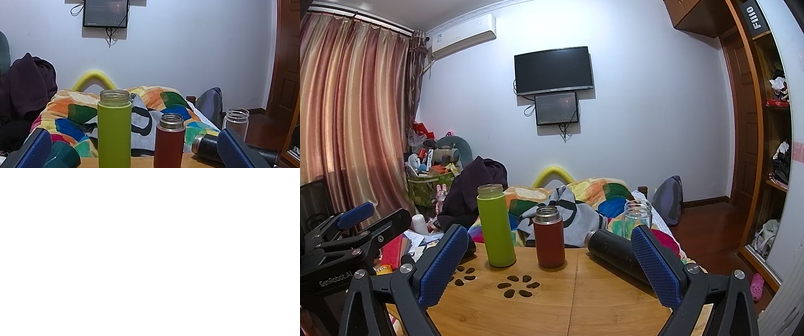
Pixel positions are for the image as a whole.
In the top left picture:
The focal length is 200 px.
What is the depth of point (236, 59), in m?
2.121
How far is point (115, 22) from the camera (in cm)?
177.0
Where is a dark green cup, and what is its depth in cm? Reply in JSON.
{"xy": [59, 163], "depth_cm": 31.6}
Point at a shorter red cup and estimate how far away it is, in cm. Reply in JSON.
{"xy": [169, 145], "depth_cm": 37.0}
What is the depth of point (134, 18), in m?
1.854
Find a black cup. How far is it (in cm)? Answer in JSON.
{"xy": [206, 147], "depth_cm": 42.1}
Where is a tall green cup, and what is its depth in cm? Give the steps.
Pixel: (114, 139)
Endpoints: (98, 136), (131, 136)
Apparent size = 131 − 98 = 33 px
Actual size ≈ 6.1 cm
Depth = focal length × actual size ÷ apparent size = 200 × 6.1 ÷ 33 = 37.0 cm
